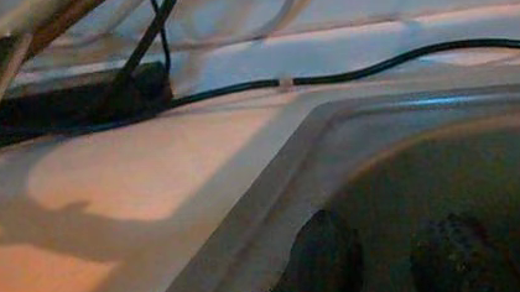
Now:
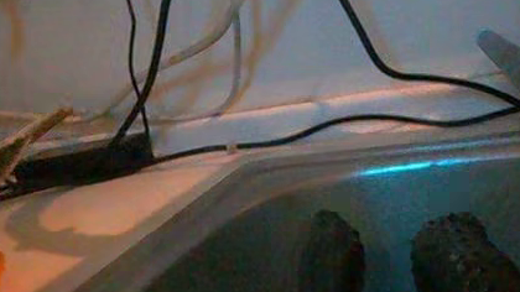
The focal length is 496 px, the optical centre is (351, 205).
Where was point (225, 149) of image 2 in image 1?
[278, 85]
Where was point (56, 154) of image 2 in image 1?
[41, 91]
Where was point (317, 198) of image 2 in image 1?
[437, 160]
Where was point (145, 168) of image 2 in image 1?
[168, 112]
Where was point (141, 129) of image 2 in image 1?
[159, 57]
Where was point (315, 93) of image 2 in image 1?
[400, 9]
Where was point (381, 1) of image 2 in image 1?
out of view
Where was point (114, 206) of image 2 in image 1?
[136, 168]
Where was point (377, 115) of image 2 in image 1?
[488, 41]
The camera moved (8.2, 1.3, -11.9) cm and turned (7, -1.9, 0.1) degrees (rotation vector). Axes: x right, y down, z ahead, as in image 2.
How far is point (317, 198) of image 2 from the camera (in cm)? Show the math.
Same point in image 1: (437, 160)
Lens distortion: small
Without the rotation = (437, 160) rotated by (-7, 1.9, -0.1) degrees = (454, 220)
Shift in x = 454 - 317 = 137 px
Pixels from centre = 454 - 351 = 103 px
Depth = (focal length * move right - pixels from centre * move ahead) / shift = (496 * 8.2 - 103 * (-11.9)) / 137 = (4067.2 - (-1225.7)) / 137 = 5292.9 / 137 = 38.6 cm
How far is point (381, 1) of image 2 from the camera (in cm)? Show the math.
Same point in image 1: out of view, so can't triangulate
Depth ≈ 42.0 cm
